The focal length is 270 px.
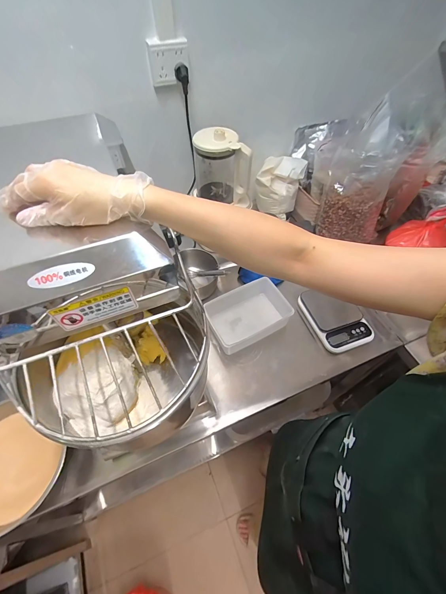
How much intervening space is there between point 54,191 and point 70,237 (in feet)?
0.183

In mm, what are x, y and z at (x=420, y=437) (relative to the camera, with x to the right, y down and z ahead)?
(177, 126, 241)

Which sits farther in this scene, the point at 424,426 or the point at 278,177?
the point at 278,177

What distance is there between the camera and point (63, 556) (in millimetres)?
962

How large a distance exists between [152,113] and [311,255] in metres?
0.720

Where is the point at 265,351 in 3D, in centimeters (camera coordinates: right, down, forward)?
(11.7, 15.0, 73.8)

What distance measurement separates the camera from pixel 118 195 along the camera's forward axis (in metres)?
0.294

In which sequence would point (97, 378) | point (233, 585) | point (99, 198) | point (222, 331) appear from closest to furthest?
point (99, 198), point (97, 378), point (222, 331), point (233, 585)

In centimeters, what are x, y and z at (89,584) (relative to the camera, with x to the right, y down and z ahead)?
(-50.7, 109.8, 102.6)

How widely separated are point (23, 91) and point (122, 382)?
2.717 ft

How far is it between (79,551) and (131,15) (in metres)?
1.674

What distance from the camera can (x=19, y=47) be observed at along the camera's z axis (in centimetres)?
66.6

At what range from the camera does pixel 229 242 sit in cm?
33.8

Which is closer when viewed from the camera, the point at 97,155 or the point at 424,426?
the point at 424,426

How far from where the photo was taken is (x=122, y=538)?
3.676 ft

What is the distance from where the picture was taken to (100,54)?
0.677 metres

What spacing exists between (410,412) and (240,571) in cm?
128.5

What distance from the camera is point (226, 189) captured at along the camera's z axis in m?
0.838

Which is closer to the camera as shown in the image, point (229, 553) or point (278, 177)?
point (278, 177)

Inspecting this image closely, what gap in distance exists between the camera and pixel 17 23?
2.077 feet

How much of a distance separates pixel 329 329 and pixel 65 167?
2.253ft

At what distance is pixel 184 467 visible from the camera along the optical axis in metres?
1.188

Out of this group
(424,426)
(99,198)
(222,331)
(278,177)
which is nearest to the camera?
(424,426)
